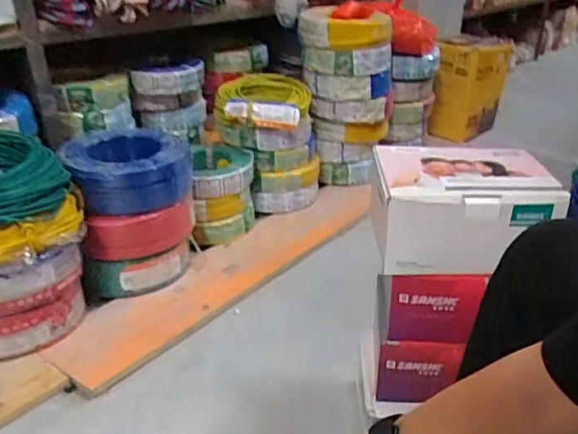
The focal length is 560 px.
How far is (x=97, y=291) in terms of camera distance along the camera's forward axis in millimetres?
1046

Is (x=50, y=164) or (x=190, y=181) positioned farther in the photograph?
(x=190, y=181)

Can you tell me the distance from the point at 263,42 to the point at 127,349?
865 millimetres

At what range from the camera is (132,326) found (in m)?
1.01

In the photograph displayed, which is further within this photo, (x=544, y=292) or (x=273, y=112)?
(x=273, y=112)

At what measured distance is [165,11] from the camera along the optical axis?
116.3 centimetres

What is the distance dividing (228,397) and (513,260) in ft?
1.88

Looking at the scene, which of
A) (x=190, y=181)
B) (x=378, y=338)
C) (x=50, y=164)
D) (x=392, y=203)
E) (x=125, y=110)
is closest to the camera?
(x=392, y=203)

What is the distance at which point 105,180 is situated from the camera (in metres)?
0.97

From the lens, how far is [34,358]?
0.92m

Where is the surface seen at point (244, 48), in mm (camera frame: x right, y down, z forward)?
(-107, -428, 1459)

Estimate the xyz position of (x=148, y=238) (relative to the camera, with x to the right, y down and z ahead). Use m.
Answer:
(-0.244, 0.038, 1.038)

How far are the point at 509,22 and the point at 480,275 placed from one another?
2011 mm

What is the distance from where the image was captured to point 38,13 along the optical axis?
101.5 centimetres

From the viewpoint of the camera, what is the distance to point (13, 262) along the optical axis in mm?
852

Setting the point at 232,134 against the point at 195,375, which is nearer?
the point at 195,375

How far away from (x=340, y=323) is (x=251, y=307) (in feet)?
0.55

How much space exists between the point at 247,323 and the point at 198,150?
451mm

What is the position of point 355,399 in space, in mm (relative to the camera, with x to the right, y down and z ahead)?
(108, 293, 879)

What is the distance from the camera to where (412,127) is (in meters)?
1.63

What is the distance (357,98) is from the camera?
136.5 centimetres

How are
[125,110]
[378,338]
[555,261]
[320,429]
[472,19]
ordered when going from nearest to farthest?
1. [555,261]
2. [378,338]
3. [320,429]
4. [125,110]
5. [472,19]

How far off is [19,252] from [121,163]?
21.9 centimetres
